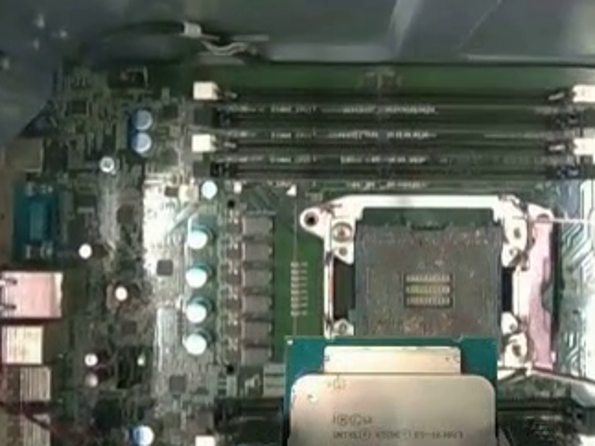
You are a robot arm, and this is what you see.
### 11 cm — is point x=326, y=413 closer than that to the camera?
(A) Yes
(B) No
(B)

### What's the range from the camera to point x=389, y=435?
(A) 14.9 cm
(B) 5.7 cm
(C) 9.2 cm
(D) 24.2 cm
(A)

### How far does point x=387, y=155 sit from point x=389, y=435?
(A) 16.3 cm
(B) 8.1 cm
(A)

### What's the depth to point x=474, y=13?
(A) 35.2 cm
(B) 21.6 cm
(B)

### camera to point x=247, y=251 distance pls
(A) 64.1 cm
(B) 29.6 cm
(B)

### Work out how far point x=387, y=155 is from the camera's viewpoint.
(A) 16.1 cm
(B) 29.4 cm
(B)

